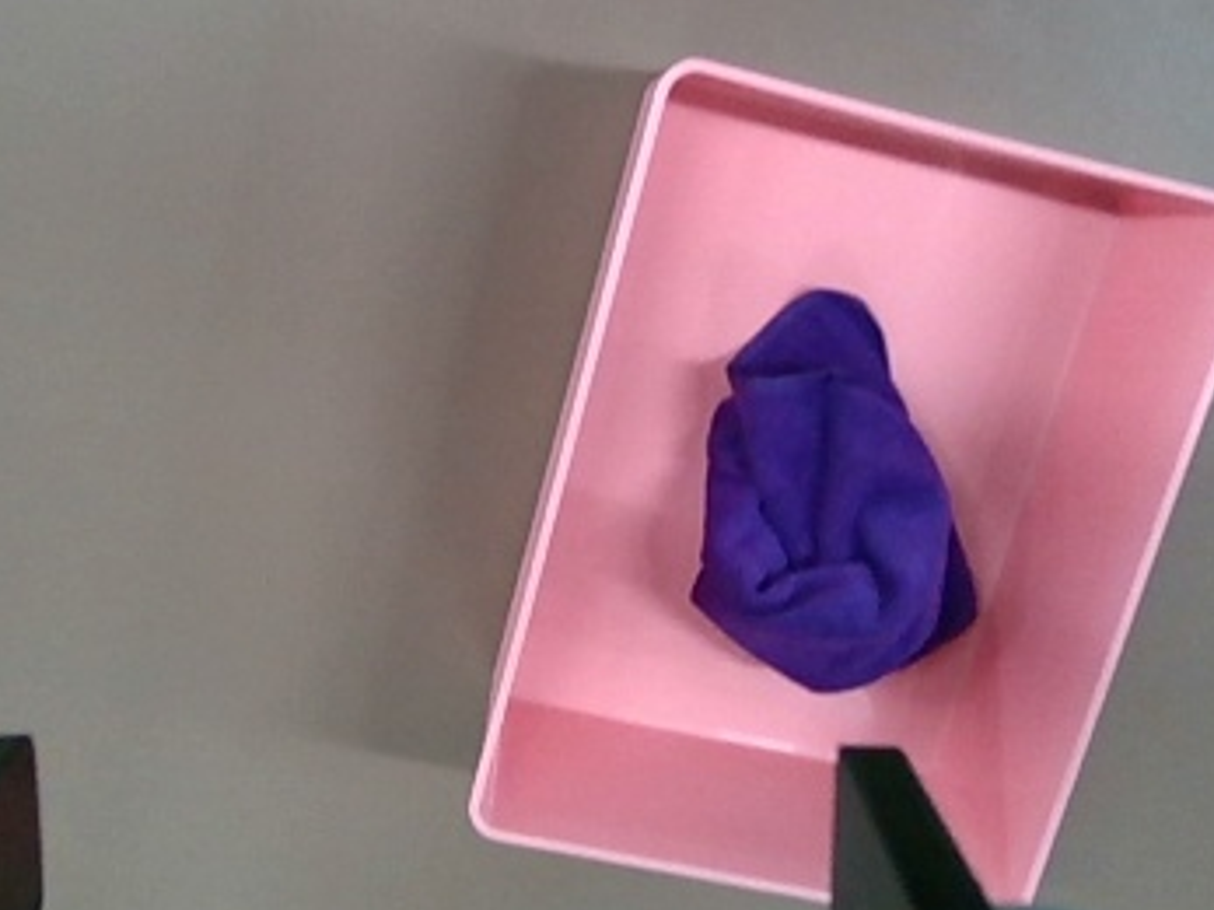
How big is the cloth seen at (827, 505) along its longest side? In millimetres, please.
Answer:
153 mm
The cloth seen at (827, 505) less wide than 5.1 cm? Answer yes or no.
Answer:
No
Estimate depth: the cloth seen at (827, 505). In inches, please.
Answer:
23.0 in
